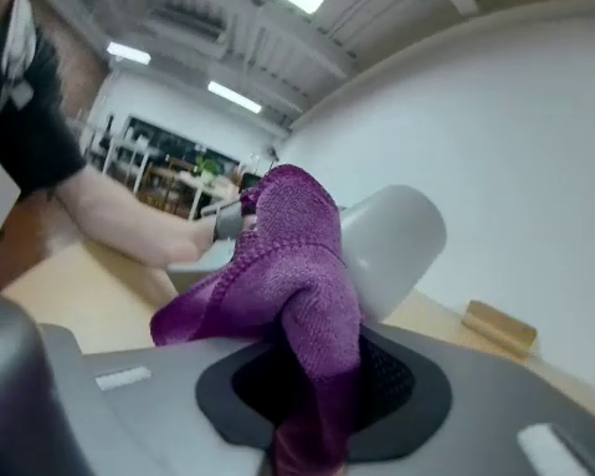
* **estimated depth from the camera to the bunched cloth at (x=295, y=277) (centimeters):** 7.9
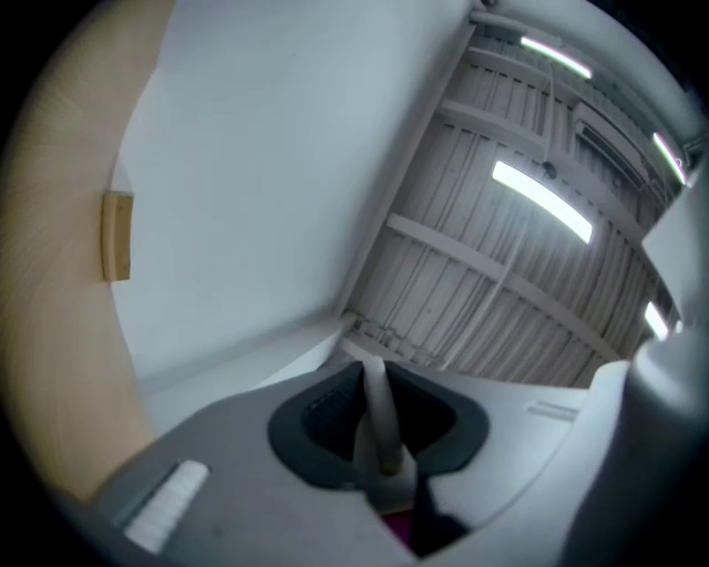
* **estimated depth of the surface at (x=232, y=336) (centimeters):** 81.9
